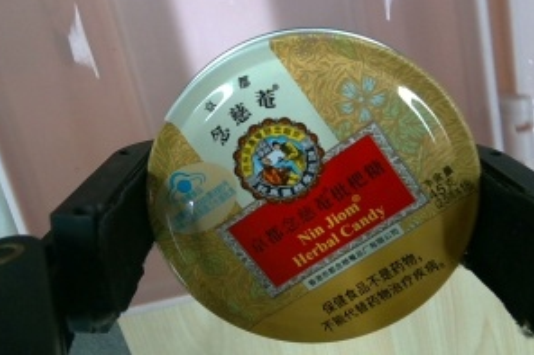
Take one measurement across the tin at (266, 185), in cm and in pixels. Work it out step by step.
True size ~ 6.2 cm
Edges: (148, 185), (477, 185)
Size in pixels = 477 - 148 = 329 px
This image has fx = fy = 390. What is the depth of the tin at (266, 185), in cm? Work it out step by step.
Distance from the camera = focal length * true size / size in pixels = 390 * 6.2 / 329 = 7.3 cm
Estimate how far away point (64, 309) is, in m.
0.065
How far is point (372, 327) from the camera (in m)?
0.077
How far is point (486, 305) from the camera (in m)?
0.278
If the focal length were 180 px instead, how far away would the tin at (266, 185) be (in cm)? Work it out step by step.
Distance from the camera = focal length * true size / size in pixels = 180 * 6.2 / 329 = 3.4 cm
